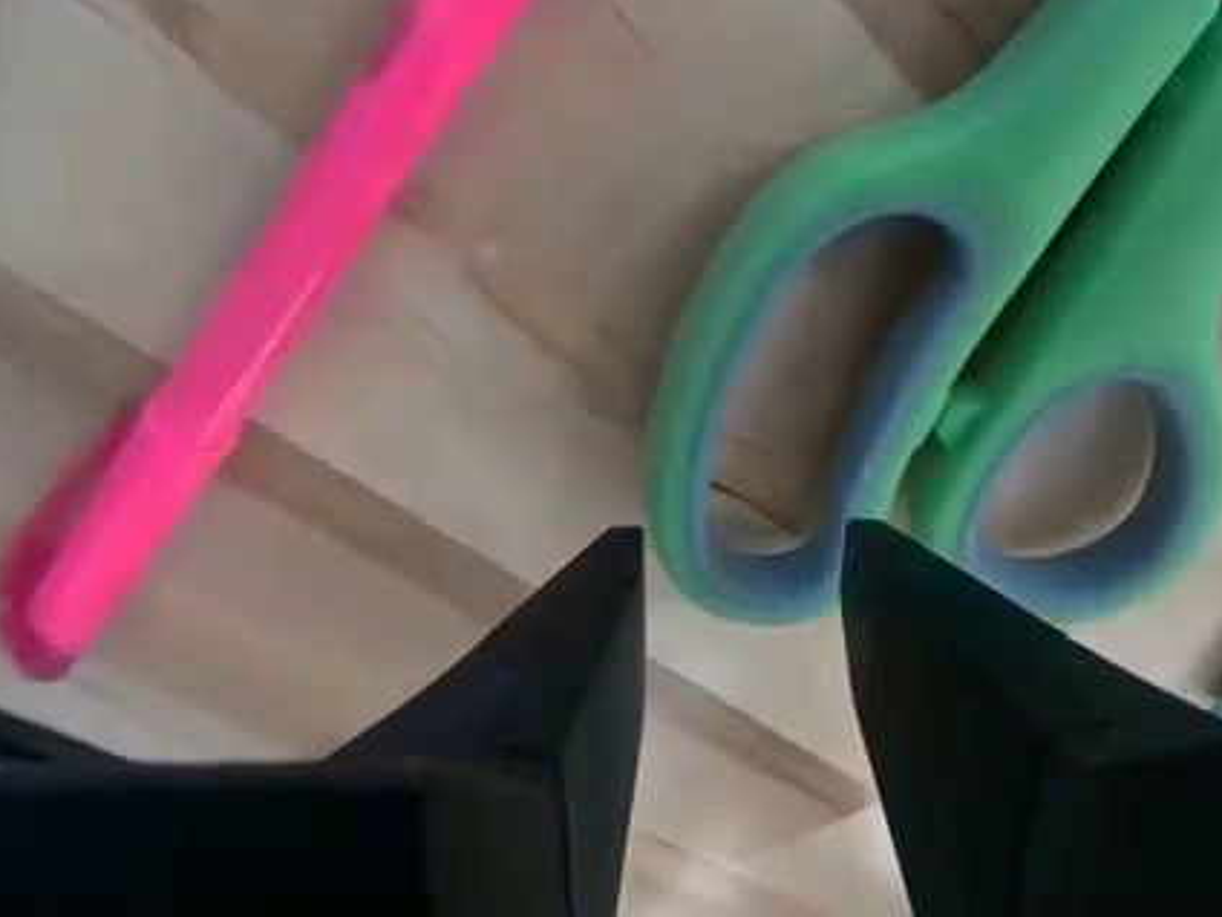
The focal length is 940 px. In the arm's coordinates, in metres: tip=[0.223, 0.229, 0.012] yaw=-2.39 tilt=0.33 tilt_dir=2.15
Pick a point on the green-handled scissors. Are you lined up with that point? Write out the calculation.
Green-handled scissors: pixel (1111, 151)
Where the gripper would land: (742, 444)
Gap right in the image ≈ 0.033 m
Gap up in the image ≈ 0.044 m
Image right, in the arm's axes = (cos(yaw), sin(yaw)) = (cos(-2.39), sin(-2.39)) = (-0.731, -0.683)
Image up, in the arm's axes = (-sin(yaw), cos(yaw)) = (0.683, -0.731)
Move = gap right · image right + gap up · image up = 0.033 · (-0.731, -0.683) + 0.044 · (0.683, -0.731) = (0.006, -0.055) m
Goal = tip + move = (0.223, 0.229) + (0.006, -0.055) = (0.229, 0.174) m
Distance to move = √(0.006² + (-0.055)²) = 0.055 m
Lined up (within 0.02 m)? 0.055 ≥ 0.02, so no
